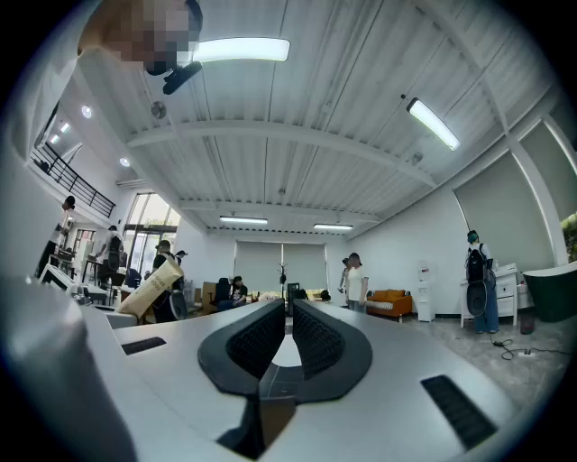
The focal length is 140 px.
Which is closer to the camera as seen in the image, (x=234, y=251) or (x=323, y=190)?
(x=323, y=190)

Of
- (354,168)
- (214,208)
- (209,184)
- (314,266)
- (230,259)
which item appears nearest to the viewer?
(354,168)

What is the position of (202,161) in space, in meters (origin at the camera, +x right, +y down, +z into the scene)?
(-1.422, -1.146, 1.837)

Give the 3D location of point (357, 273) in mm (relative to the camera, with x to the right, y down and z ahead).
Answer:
(1109, 696, 2054)

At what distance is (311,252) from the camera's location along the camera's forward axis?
16.413 ft

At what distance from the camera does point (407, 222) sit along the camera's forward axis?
281.2 cm

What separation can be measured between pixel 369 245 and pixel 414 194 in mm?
2185

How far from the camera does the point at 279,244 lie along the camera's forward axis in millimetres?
4911

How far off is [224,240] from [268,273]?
6.288 ft

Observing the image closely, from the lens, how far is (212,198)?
9.291 feet

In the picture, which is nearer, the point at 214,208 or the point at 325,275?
the point at 214,208

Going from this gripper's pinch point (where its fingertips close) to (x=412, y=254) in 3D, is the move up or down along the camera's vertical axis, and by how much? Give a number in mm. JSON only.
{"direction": "down", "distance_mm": 486}

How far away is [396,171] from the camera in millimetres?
2021

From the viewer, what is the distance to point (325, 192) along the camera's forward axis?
2730 millimetres

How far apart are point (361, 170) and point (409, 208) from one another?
1966 millimetres

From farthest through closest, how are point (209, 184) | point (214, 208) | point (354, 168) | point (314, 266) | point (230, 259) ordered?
point (314, 266) → point (230, 259) → point (214, 208) → point (209, 184) → point (354, 168)

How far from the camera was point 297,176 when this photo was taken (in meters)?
2.295

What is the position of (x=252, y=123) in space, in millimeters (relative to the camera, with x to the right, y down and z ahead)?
(-439, -1282, 1326)

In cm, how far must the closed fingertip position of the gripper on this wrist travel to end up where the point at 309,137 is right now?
177.7

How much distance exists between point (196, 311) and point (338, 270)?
489.4 cm

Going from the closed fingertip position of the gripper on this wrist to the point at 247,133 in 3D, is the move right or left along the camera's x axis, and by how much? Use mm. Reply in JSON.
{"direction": "left", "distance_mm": 489}

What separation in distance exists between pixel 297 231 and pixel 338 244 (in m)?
1.720

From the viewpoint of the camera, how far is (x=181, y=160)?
173.0cm

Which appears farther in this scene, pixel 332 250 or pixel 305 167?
pixel 332 250

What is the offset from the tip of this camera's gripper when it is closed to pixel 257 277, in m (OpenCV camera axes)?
(-1.111, 1.515, 4.341)

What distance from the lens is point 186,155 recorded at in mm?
1683

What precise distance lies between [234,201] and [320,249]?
350.0 cm
